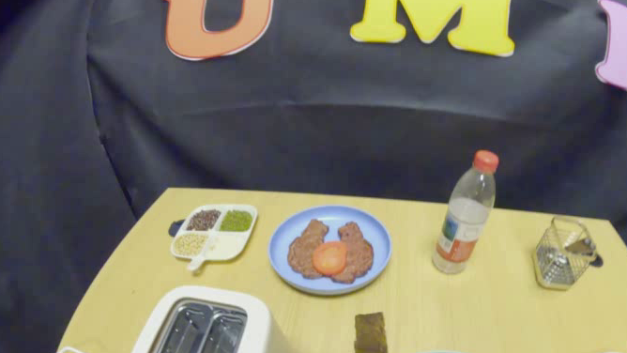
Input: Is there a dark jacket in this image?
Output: no
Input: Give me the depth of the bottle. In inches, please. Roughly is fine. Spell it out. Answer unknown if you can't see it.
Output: fifteen inches
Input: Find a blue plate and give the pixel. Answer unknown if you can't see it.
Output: (330, 250)
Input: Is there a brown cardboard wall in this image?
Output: no
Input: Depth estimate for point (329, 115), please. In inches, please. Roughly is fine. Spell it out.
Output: twenty-eight inches
